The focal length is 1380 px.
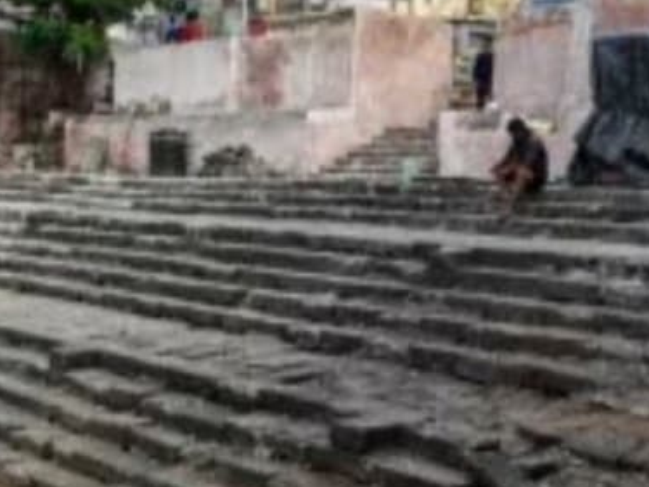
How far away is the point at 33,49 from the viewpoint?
26.5 m

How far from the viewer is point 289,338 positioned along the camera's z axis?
382 inches

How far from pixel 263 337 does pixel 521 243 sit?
2063mm

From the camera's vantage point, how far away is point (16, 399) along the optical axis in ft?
30.4

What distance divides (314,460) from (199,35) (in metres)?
20.9

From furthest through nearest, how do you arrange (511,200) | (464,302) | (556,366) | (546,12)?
1. (546,12)
2. (511,200)
3. (464,302)
4. (556,366)

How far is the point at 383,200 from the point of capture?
45.9 ft

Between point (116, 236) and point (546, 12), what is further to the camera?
point (546, 12)

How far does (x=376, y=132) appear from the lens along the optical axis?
20.3 metres

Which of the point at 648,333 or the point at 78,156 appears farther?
the point at 78,156

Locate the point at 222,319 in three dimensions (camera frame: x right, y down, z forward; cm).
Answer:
(-78, 58, 1046)

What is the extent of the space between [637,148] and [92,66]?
15731mm

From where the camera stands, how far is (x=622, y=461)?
6227mm

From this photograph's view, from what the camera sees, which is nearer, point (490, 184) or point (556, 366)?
point (556, 366)

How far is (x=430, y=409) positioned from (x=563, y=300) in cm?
191

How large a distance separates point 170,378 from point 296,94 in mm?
12791

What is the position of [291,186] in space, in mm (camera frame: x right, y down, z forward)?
(-382, -653, 15800)

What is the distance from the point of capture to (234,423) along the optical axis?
758cm

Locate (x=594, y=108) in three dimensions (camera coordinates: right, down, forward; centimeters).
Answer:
(276, -139, 1444)

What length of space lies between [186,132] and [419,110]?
3614 millimetres

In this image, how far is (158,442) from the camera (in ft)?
25.4

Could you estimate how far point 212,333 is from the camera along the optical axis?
404 inches

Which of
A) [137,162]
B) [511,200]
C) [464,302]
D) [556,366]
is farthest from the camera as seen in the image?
[137,162]
